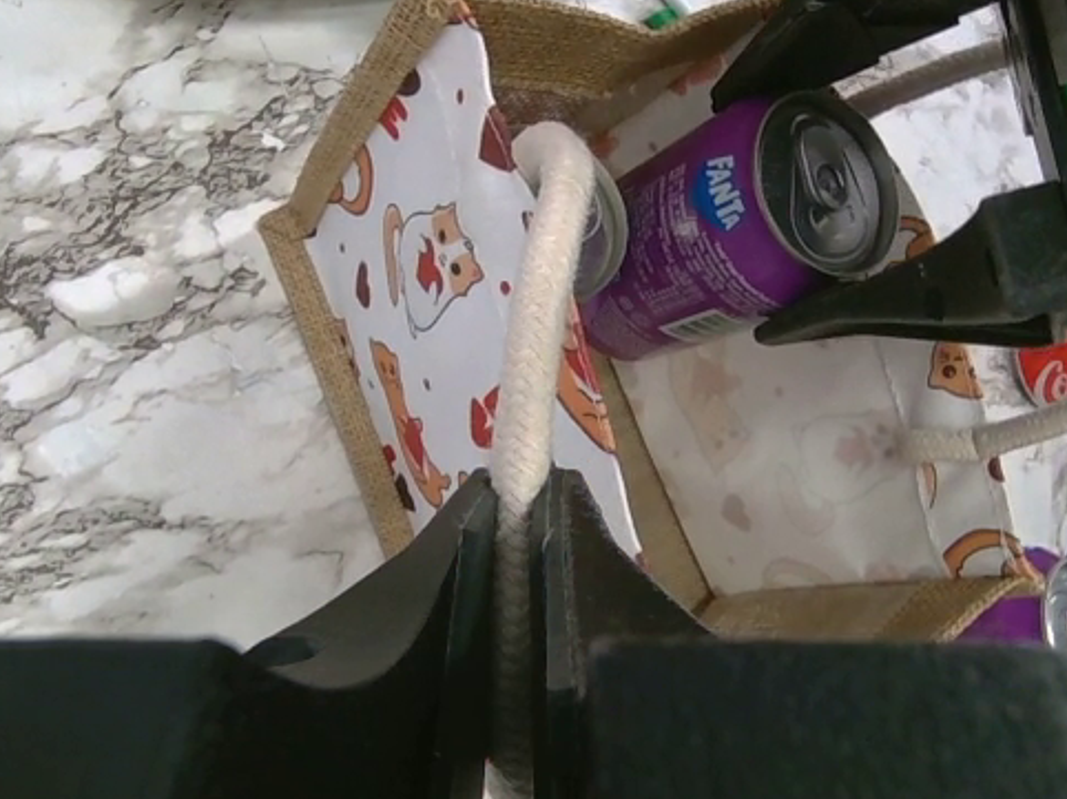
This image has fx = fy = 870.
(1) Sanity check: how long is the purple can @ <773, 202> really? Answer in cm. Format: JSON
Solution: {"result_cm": 8.6}
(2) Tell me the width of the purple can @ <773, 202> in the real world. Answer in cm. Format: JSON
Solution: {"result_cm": 5.5}
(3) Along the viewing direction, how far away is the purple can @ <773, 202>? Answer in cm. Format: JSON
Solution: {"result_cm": 22.8}
